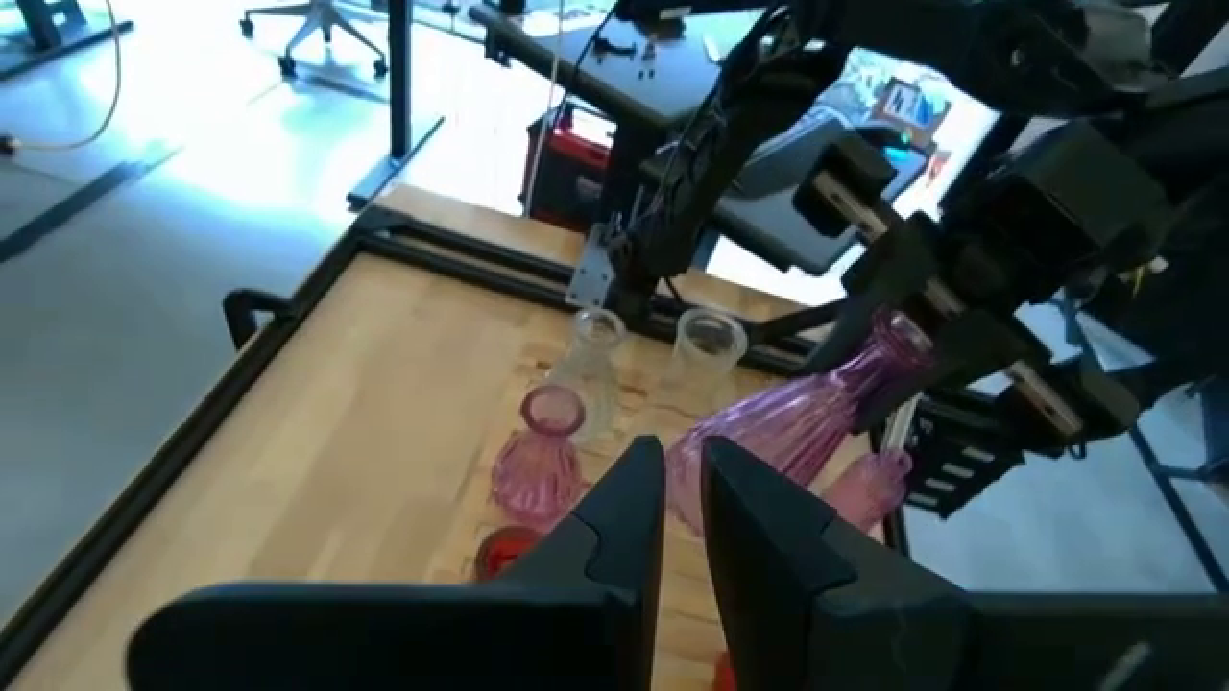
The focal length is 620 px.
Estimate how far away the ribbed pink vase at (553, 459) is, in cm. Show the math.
True size ≈ 5.1 cm
Opposite edges: (509, 440), (581, 472)
Apparent size = √((581 − 509)² + (472 − 440)²) = 79 px
Distance = focal length × true size ÷ apparent size = 620 × 5.1 ÷ 79 = 40.0 cm
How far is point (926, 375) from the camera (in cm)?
27.7
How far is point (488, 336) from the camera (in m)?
0.770
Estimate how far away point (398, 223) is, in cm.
84.4
